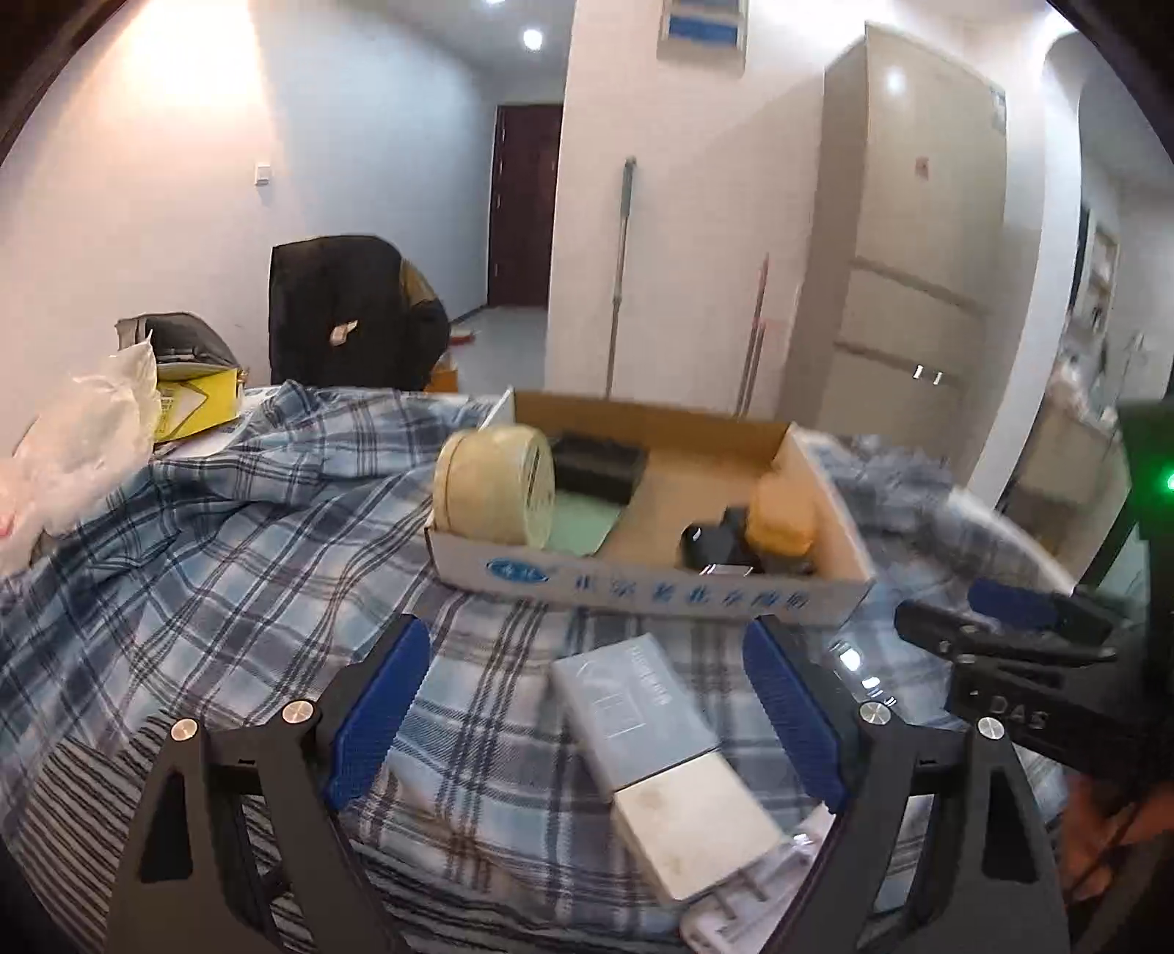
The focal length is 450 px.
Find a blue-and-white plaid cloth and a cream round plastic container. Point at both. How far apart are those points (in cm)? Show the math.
Blue-and-white plaid cloth: pixel (234, 577), depth ≈ 21.3 cm
Cream round plastic container: pixel (495, 475), depth ≈ 20.9 cm
Difference across the image ≈ 18.6 cm
Depth difference = 21.3 − 20.9 = 0.4 cm
Straight-line distance = √(difference across the image² + depth difference²) = √(18.6² + 0.4²) = 18.6 cm
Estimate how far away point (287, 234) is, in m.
1.469
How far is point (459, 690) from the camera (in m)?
0.185
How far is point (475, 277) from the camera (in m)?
3.806
